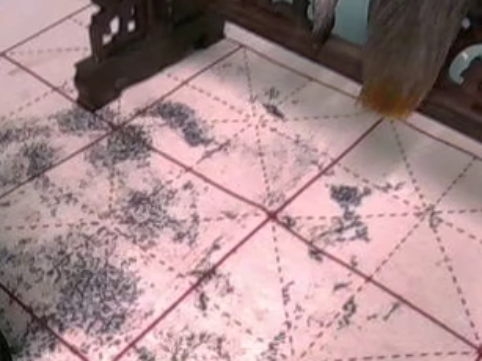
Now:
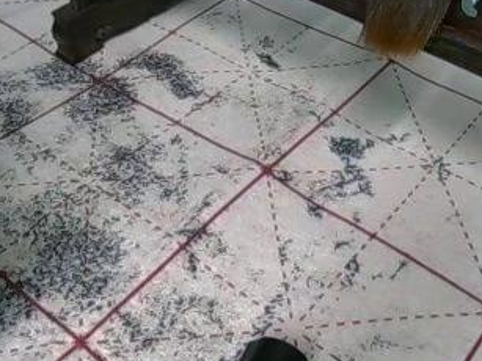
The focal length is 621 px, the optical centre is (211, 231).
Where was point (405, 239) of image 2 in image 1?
[398, 282]
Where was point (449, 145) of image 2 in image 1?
[441, 194]
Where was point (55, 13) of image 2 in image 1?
[78, 65]
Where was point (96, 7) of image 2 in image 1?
[115, 59]
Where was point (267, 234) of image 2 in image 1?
[272, 276]
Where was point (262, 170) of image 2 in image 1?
[268, 215]
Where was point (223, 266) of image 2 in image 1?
[231, 305]
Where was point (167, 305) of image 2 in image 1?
[179, 340]
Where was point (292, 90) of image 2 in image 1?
[296, 139]
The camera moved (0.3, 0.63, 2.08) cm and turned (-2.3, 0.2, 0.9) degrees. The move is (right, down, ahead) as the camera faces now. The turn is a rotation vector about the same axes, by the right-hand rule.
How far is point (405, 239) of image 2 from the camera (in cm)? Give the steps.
In image 1: (398, 282)
Lens distortion: small
Without the rotation = (398, 282) rotated by (2.3, -0.2, -0.9) degrees = (396, 254)
Parallax in y = 254 − 239 = 15 px
Pixels from centre = 254 − 231 = 23 px
Depth = (focal length × move down − pixels from centre × move ahead) / parallax = (621 × 0.63 − 23 × 2.08) / 15 = (391.23 − 47.84) / 15 = 343.39 / 15 = 22.9 cm
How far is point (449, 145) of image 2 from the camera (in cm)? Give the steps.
In image 1: (441, 194)
Lens distortion: small
Without the rotation = (441, 194) rotated by (2.3, -0.2, -0.9) degrees = (438, 165)
Parallax in y = 165 − 145 = 20 px
Pixels from centre = 165 − 231 = -66 px
Depth = (focal length × move down − pixels from centre × move ahead) / parallax = (621 × 0.63 − (-66) × 2.08) / 20 = (391.23 − (-137.28)) / 20 = 528.51 / 20 = 26.4 cm
